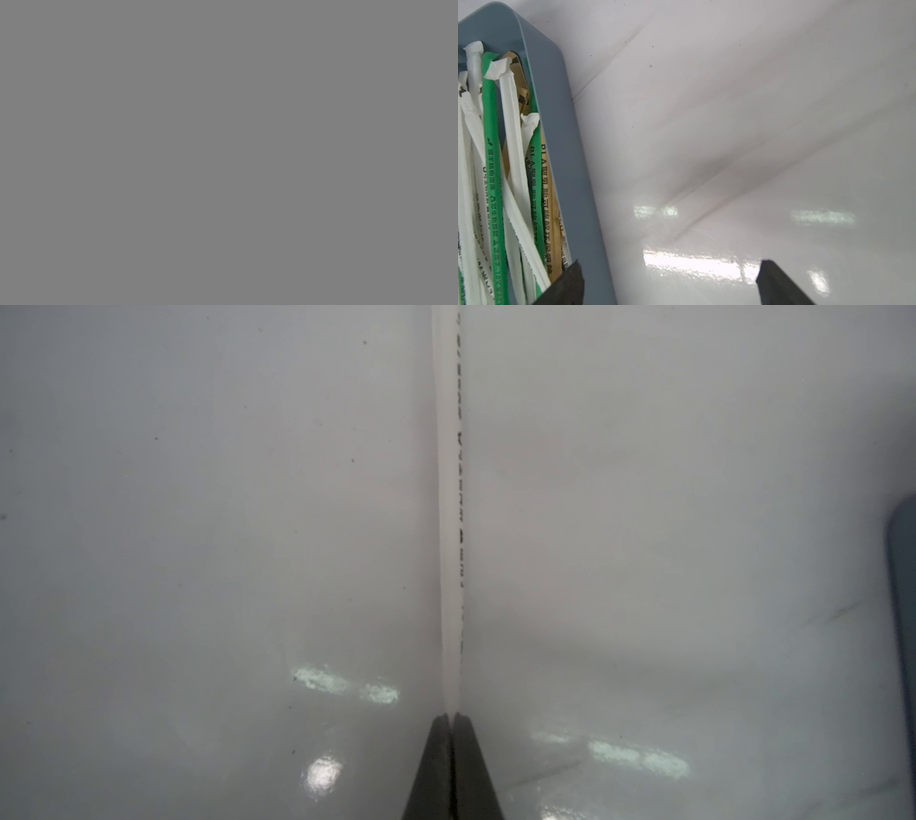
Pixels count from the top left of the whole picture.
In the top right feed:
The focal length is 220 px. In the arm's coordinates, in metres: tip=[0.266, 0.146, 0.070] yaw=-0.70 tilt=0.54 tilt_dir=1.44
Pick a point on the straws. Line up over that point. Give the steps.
Straws: at (492, 169)
Where the gripper would land: (698, 235)
Error right in the picture ≈ -0.134 m
Error up in the picture ≈ 0.040 m
Picture right, in the arm's axes = (cos(yaw), sin(yaw)) = (cos(-0.70), sin(-0.70)) = (0.765, -0.644)
Picture up, in the arm's axes = (-sin(yaw), cos(yaw)) = (0.644, 0.765)
Move = error right · picture right + error up · picture up = -0.134 · (0.765, -0.644) + 0.040 · (0.644, 0.765) = (-0.077, 0.117) m
New position = tip + move = (0.266, 0.146) + (-0.077, 0.117) = (0.189, 0.263) m
Distance to move = √((-0.077)² + 0.117²) = 0.140 m
Lined up before the move (within 0.02 m)? 0.140 ≥ 0.02, so no
